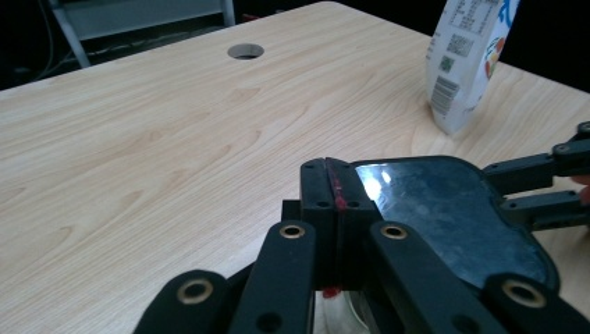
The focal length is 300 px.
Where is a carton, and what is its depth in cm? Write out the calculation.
Location: (469, 59)
Endpoints: (428, 45), (493, 71)
Size in the image = √((493 − 428)² + (71 − 45)²) = 70 px
True size ≈ 6.3 cm
Distance = focal length × true size / size in the image = 300 × 6.3 / 70 = 27.0 cm
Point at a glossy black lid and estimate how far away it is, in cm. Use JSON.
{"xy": [445, 209], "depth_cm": 10.0}
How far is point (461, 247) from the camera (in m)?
0.089
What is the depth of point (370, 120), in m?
0.309
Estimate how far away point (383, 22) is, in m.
0.494
